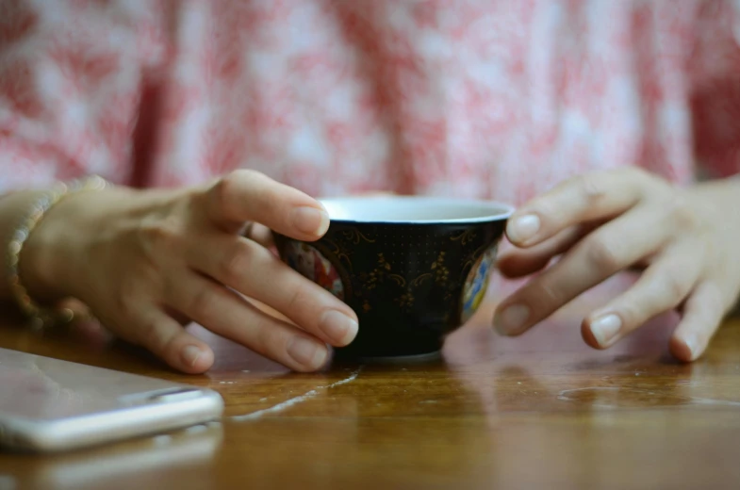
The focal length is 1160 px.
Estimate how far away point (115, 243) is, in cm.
43.7
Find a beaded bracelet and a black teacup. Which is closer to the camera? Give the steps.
Beaded bracelet: pixel (23, 236), depth ~ 49.5 cm
Black teacup: pixel (403, 267), depth ~ 38.5 cm
Compare the depths: 38.5 < 49.5
Closer: black teacup
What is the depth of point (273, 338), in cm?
39.8
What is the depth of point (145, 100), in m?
0.64
